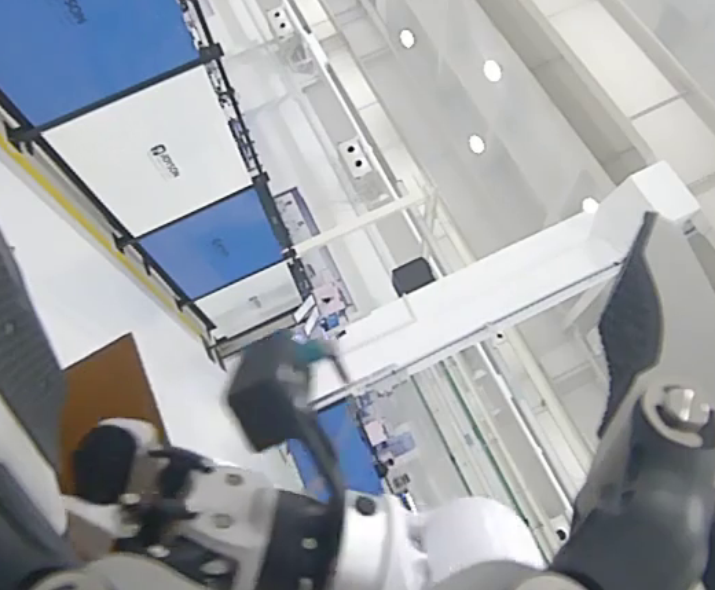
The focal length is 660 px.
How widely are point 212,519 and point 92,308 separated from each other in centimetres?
325.4

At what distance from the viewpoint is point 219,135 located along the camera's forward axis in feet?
12.242

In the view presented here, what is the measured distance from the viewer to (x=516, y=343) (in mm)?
7970

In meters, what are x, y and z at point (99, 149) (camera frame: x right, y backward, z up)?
(-1.411, -3.448, 0.789)

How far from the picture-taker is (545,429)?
25.075 ft

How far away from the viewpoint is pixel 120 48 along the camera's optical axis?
290.5 centimetres

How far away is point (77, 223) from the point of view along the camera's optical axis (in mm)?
3649

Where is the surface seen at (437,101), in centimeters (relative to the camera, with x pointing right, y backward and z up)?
(101.2, -794.1, 238.1)

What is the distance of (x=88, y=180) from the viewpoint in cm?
365.7

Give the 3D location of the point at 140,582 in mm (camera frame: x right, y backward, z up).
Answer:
(-22, -69, -29)

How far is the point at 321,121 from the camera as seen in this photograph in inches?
299.49

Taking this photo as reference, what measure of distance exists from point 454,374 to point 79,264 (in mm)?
5489

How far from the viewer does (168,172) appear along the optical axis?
3872 millimetres

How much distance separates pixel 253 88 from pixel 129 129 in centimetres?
422.3

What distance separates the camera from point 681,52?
5.528 metres

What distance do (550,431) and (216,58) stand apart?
585.9cm

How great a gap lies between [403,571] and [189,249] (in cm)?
456.5

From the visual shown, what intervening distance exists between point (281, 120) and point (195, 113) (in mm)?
4099
